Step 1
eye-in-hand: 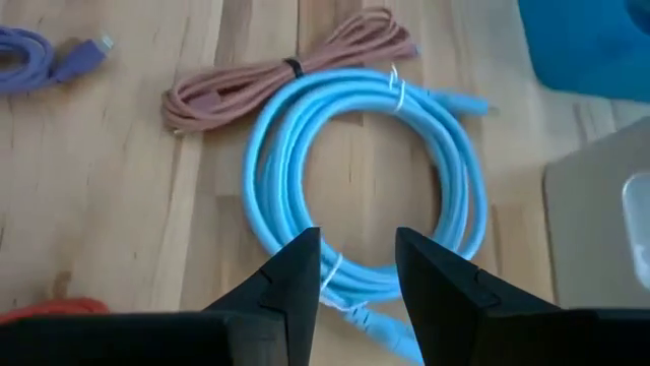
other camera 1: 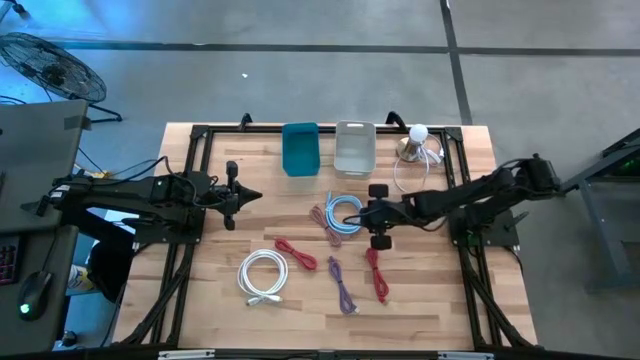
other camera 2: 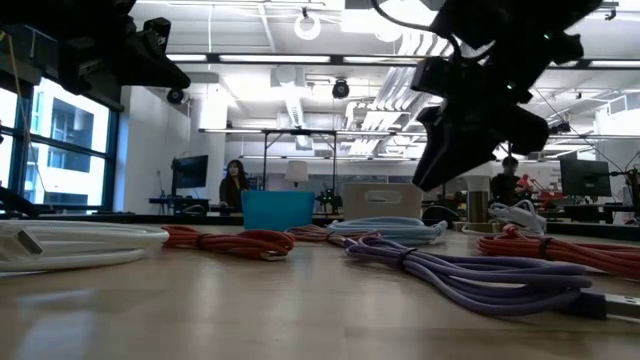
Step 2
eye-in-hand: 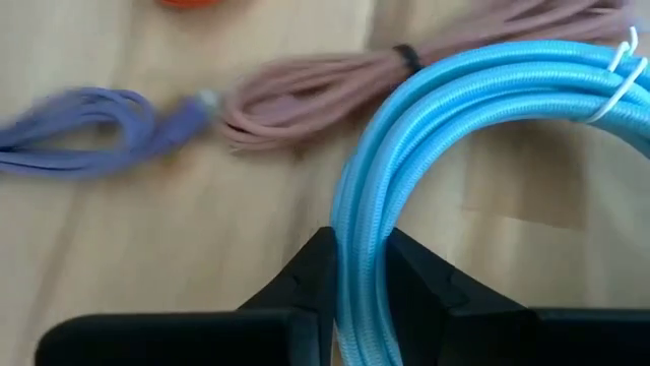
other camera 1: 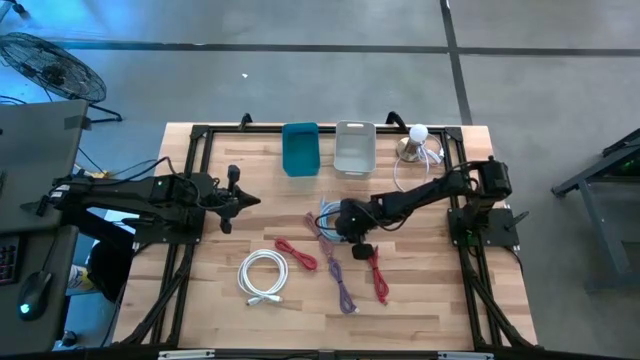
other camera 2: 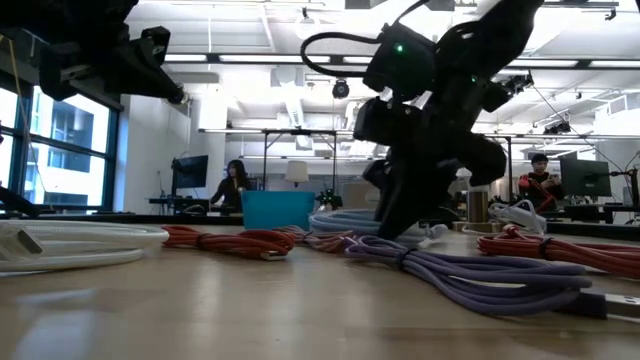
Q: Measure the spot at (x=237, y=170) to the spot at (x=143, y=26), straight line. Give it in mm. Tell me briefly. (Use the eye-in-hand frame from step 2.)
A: About 67 millimetres.
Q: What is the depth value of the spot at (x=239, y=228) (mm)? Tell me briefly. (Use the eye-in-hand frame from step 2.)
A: About 106 millimetres from the camera.
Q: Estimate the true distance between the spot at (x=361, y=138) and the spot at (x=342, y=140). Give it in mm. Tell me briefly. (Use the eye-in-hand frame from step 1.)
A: ~12 millimetres
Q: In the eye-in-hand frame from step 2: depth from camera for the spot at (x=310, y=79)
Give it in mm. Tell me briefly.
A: Estimated at 111 millimetres.
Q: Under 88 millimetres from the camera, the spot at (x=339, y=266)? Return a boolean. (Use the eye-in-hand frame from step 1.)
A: false
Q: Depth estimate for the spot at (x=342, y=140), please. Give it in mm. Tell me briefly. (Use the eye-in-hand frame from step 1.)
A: About 189 millimetres.
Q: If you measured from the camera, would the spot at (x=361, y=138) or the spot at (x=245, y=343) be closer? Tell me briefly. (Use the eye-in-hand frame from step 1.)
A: Closer: the spot at (x=245, y=343)
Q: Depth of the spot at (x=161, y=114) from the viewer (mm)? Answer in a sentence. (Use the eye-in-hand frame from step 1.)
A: The spot at (x=161, y=114) sits about 163 millimetres away.
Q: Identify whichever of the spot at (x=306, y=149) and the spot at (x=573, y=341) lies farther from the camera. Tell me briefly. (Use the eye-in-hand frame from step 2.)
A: The spot at (x=306, y=149), by depth.
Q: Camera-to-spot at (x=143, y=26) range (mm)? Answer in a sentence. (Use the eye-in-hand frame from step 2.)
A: The depth is 120 millimetres.
